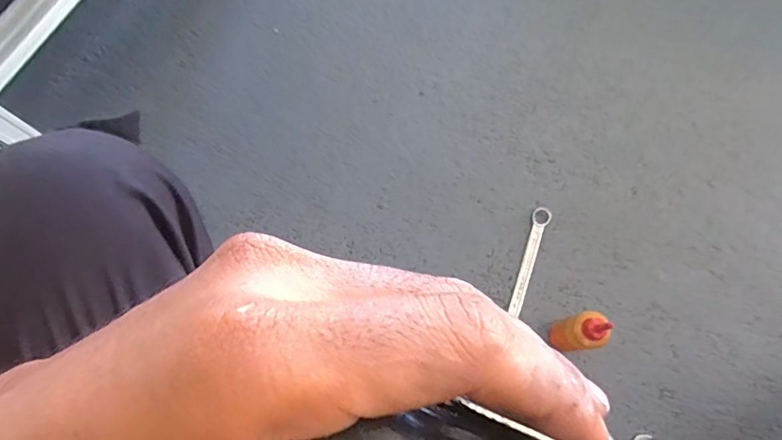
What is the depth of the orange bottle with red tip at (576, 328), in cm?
62.1
